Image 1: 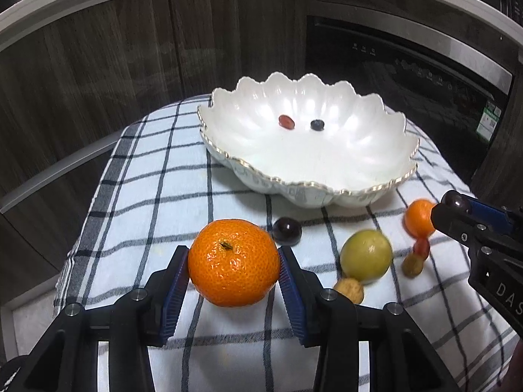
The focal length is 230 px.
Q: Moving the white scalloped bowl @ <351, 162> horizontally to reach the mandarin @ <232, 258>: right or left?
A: left
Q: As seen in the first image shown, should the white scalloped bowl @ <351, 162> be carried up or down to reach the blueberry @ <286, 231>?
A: down
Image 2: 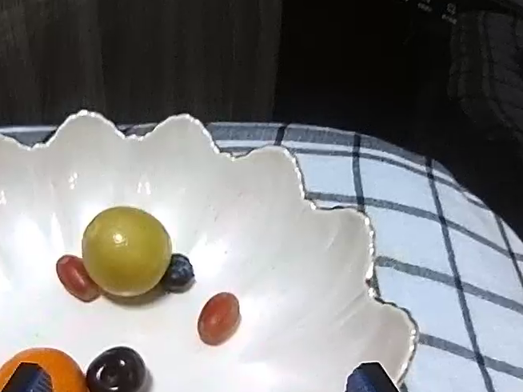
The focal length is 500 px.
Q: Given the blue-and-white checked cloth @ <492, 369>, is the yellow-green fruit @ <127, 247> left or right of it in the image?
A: left
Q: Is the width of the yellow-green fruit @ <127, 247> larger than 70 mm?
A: no
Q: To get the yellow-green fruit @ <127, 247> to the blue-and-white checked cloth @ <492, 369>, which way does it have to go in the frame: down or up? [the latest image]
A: down
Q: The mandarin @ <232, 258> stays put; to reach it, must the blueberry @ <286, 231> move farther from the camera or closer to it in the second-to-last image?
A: closer
